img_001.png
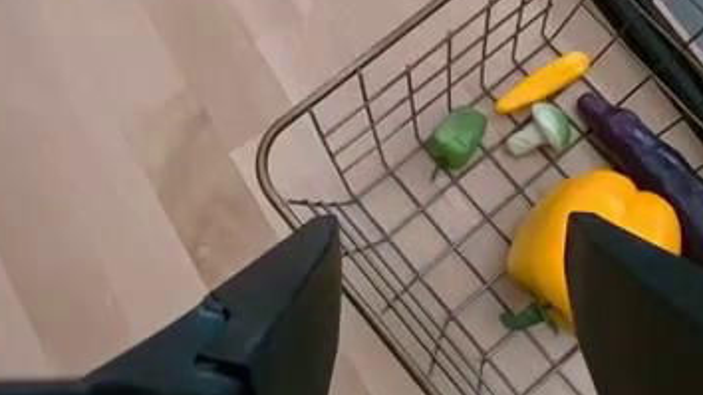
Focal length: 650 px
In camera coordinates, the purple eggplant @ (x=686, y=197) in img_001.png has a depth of 32.8 cm.
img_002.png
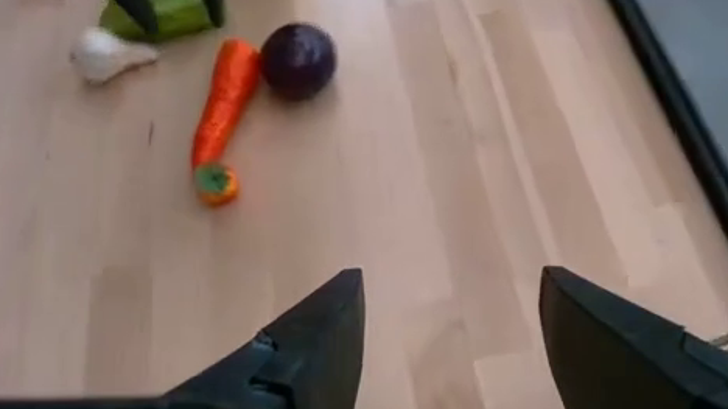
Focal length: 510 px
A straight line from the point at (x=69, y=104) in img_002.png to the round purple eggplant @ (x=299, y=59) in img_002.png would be 22.6 cm long.
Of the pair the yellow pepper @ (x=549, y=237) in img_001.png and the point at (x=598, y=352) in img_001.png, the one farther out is the yellow pepper @ (x=549, y=237) in img_001.png.
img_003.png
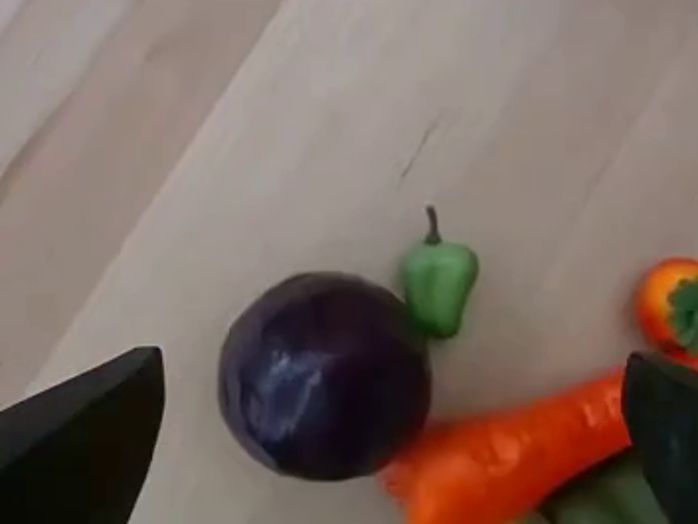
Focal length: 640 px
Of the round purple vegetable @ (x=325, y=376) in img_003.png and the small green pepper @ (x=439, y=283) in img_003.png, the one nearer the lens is the round purple vegetable.
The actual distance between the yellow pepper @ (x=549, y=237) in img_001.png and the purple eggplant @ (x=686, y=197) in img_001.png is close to 8.7 cm.
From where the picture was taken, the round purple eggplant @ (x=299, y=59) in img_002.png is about 44.9 cm away.
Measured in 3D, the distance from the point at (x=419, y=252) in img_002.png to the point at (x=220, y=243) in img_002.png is 16.4 cm.
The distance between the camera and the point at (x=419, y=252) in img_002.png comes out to 41.5 cm.
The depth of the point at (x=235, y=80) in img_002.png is 45.8 cm.
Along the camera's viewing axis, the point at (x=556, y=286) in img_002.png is 9.3 cm out.
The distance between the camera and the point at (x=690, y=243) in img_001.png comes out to 32.5 cm.
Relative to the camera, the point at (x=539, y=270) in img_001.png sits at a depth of 30.2 cm.
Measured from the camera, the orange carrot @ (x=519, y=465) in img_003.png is 21.1 cm away.
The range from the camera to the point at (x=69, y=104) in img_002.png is 49.1 cm.
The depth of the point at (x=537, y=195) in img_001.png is 37.1 cm.
